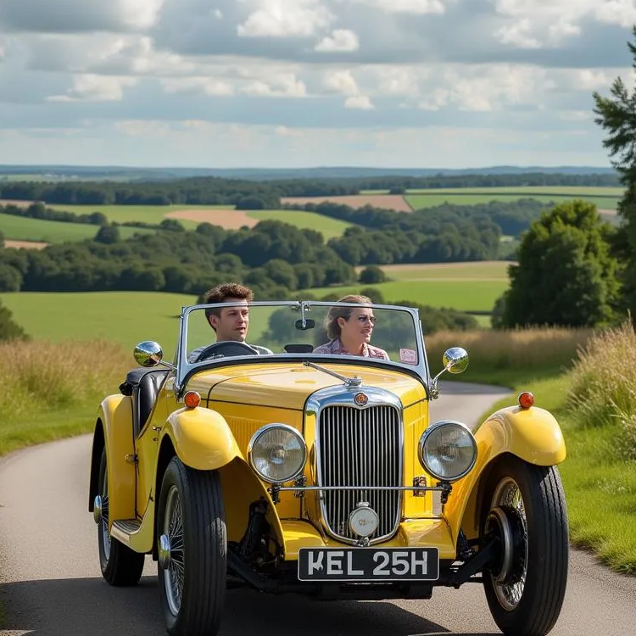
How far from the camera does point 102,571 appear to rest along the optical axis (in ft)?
33.7

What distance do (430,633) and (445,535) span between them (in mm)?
638

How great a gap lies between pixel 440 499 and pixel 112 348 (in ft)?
94.6

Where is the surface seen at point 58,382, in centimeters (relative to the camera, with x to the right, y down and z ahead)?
(-552, 138, 2951)

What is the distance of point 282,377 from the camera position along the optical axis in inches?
332

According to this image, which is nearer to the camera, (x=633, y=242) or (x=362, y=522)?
(x=362, y=522)

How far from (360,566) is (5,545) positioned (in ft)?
16.5

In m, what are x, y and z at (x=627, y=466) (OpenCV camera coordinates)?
(3.21, 1.54, 14.37)

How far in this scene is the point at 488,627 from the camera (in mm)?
8194

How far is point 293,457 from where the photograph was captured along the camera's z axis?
7690 mm

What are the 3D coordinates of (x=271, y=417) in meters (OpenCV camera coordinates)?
(-0.27, 0.57, 7.98)

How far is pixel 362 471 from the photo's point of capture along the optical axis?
7.86 meters

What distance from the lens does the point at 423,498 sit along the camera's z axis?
8077mm

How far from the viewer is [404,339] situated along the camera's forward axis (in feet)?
30.9

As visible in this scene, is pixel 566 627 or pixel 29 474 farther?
pixel 29 474

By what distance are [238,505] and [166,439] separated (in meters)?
0.61

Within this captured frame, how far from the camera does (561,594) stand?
7.60 metres

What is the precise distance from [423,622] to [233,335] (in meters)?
2.45

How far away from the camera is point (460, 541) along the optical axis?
8043 millimetres

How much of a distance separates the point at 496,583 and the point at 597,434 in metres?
9.22

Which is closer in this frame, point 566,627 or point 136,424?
point 566,627

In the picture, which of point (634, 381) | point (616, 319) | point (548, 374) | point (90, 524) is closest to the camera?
point (90, 524)

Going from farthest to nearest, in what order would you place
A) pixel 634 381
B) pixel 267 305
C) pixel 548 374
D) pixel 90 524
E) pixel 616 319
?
1. pixel 616 319
2. pixel 548 374
3. pixel 634 381
4. pixel 90 524
5. pixel 267 305
